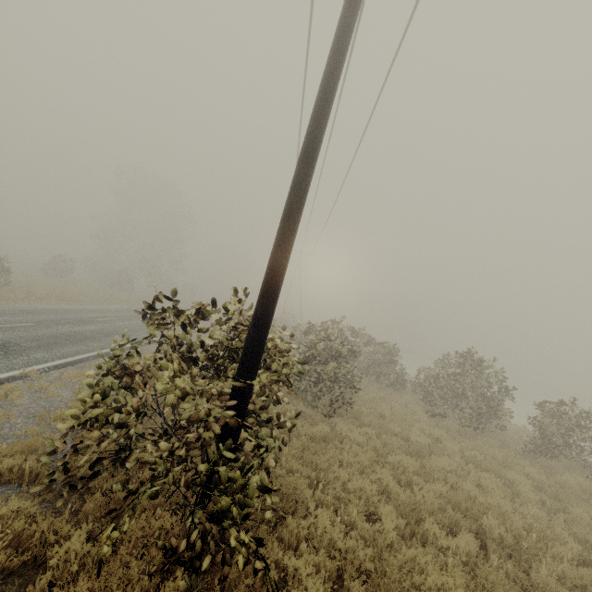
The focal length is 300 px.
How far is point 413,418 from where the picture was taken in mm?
12984

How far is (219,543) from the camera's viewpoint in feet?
10.8

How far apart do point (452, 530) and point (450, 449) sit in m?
4.36

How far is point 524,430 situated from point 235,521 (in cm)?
1869

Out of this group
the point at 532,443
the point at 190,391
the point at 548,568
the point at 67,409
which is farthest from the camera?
the point at 532,443

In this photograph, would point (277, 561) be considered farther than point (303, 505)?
No

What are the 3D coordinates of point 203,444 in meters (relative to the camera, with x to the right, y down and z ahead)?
(-1.19, 1.90, 3.79)

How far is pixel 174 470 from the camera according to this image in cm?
320

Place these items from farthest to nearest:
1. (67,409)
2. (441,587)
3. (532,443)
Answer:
(532,443), (67,409), (441,587)

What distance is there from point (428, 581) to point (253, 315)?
4286mm

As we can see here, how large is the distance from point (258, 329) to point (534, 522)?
7.72 meters

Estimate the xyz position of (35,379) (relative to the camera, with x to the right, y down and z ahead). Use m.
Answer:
(-7.01, 2.25, 7.96)

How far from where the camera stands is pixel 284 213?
382 cm

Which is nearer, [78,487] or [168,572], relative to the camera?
[168,572]

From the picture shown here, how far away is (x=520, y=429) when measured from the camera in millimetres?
16016

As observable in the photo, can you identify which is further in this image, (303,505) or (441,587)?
(303,505)

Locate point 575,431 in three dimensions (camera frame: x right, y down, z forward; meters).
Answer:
(10.56, 5.11, 11.17)

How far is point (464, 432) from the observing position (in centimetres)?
1266

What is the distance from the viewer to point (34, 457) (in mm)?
4691

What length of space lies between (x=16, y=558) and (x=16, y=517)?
46cm

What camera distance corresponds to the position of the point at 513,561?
5594mm
